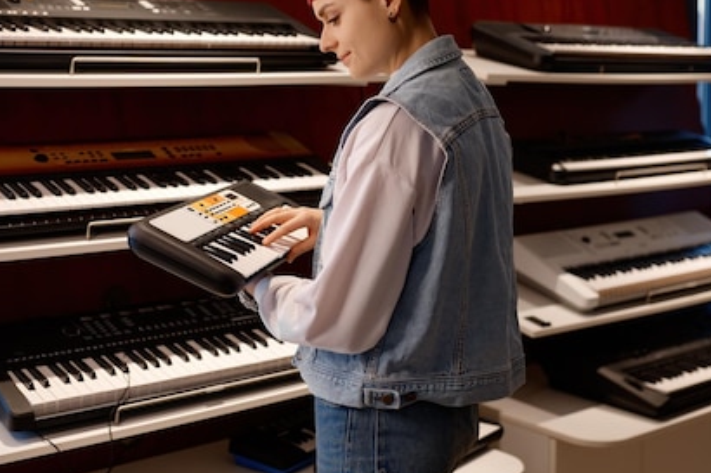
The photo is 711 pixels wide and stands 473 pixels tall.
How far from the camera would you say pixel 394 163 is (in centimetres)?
148

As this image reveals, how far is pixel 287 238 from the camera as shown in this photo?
1.84 metres

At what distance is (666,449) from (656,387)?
0.32m

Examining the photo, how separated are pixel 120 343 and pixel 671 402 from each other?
1454 mm

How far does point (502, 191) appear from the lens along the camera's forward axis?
1.62m

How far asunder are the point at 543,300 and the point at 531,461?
0.44 meters

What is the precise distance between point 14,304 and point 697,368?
1.87m

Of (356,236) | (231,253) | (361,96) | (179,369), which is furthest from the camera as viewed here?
(361,96)

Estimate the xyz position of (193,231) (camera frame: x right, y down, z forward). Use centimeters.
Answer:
(-28, -1, 180)

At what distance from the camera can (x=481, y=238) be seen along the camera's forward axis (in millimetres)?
1579

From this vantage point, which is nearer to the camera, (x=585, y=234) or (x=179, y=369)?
(x=179, y=369)

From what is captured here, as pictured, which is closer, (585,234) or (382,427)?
(382,427)

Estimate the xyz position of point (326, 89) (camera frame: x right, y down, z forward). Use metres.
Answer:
(-0.08, -0.39, 2.78)

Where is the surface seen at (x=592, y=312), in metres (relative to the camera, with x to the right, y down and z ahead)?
(0.64, 0.21, 2.86)

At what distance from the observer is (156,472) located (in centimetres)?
245

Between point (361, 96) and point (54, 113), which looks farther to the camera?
point (361, 96)

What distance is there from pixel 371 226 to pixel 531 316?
4.58ft

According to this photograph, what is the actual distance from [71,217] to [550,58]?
4.58 feet

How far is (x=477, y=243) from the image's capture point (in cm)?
158

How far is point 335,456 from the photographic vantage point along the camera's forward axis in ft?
5.28

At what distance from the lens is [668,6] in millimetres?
3784

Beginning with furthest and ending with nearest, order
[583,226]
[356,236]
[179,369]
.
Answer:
[583,226] → [179,369] → [356,236]

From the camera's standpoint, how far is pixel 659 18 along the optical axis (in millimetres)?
3756
